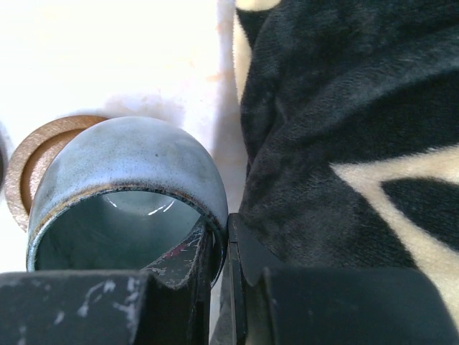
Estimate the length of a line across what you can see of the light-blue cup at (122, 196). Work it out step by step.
Physical span ≈ 8.0 cm
Edges: (37, 189), (226, 205)
Apparent span = √((226 − 37)² + (205 − 189)²) = 190 px
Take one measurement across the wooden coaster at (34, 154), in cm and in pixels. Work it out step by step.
Physical span ≈ 8.1 cm
Edges: (8, 206), (75, 115)
Apparent span = √((75 − 8)² + (206 − 115)²) = 113 px
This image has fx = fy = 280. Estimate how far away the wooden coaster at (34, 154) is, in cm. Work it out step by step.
Depth = focal length × physical span ÷ apparent span = 280 × 8.1 ÷ 113 = 20.1 cm
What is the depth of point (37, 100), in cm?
19.9
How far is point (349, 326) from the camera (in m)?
0.03
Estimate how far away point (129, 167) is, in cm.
10.5
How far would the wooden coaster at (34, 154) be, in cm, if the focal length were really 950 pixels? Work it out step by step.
Depth = focal length × physical span ÷ apparent span = 950 × 8.1 ÷ 113 = 68.1 cm
